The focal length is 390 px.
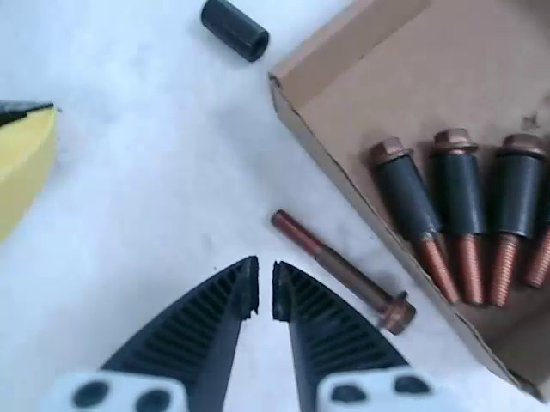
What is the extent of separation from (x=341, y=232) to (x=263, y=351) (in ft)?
0.267

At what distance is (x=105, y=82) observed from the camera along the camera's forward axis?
260 mm

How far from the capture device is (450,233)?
21.6 cm

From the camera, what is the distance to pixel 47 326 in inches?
9.21

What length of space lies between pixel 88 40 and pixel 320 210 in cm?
19.6

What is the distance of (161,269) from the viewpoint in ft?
0.769

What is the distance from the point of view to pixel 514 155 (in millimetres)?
213

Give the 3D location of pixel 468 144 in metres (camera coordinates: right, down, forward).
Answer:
(0.100, -0.034, 0.213)

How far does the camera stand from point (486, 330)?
0.695ft

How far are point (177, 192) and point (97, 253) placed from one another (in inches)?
2.40

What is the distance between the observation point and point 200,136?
0.815ft

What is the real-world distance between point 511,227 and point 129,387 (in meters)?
0.200

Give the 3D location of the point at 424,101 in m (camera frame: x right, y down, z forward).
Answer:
(0.085, -0.064, 0.239)

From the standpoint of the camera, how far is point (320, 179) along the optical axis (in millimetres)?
237

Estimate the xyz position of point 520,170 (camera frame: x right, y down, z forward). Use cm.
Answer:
(12.6, -1.9, 21.0)

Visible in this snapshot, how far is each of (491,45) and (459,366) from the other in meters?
0.192

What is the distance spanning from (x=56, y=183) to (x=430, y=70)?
247 millimetres

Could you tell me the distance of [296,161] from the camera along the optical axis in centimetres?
23.9
